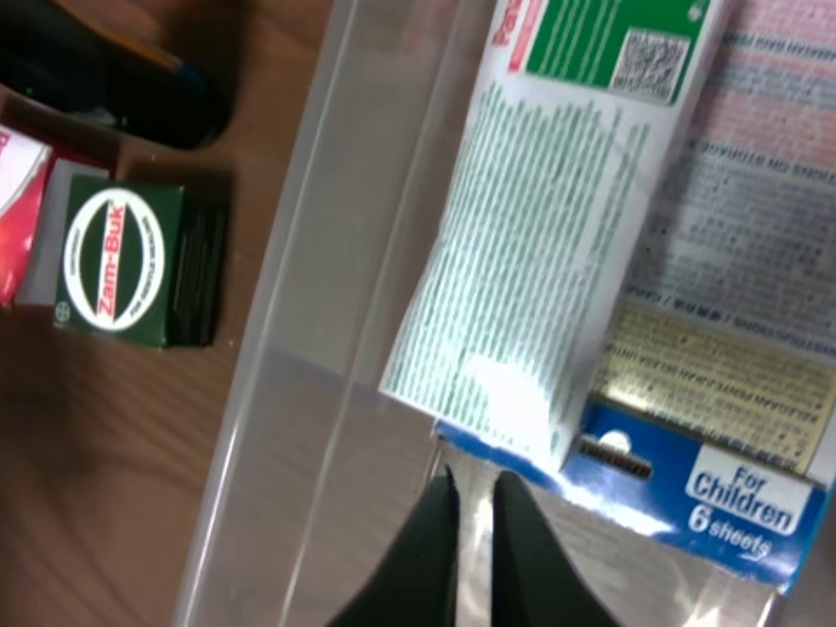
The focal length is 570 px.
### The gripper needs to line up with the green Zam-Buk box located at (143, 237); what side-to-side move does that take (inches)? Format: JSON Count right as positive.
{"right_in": -5.0}

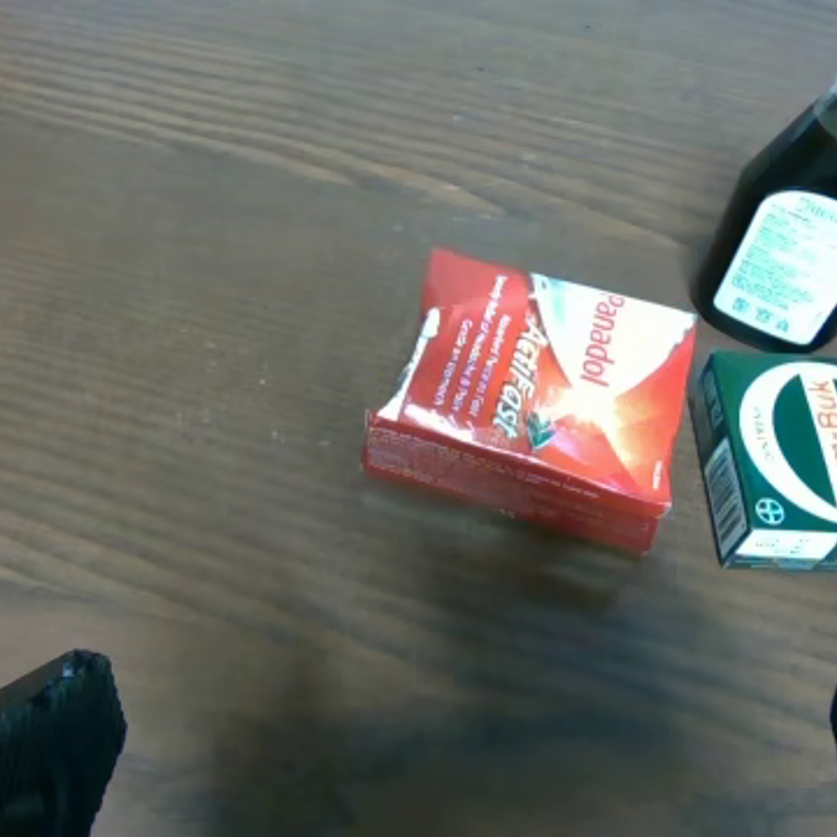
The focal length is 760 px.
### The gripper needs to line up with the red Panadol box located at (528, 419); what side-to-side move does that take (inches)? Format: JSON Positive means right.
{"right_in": 0.8}

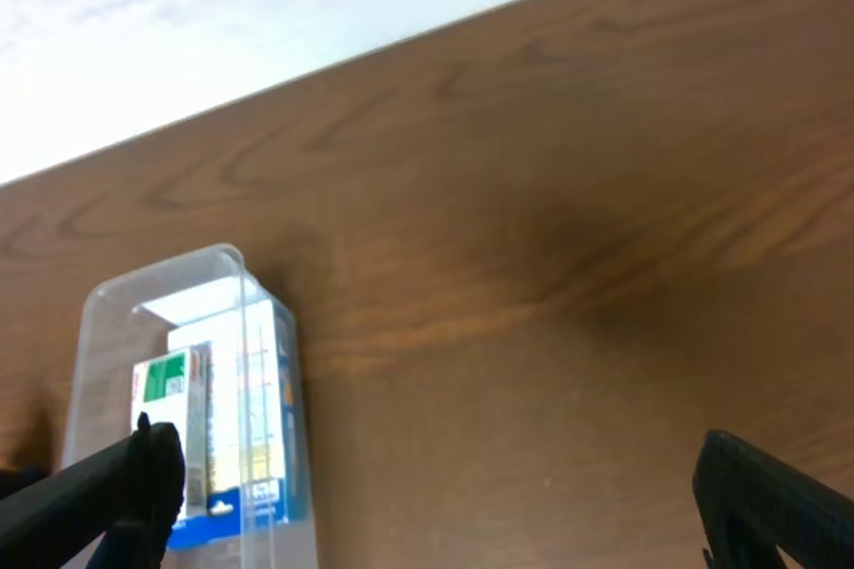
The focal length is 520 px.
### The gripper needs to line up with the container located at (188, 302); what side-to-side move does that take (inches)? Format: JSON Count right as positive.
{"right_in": -8.1}

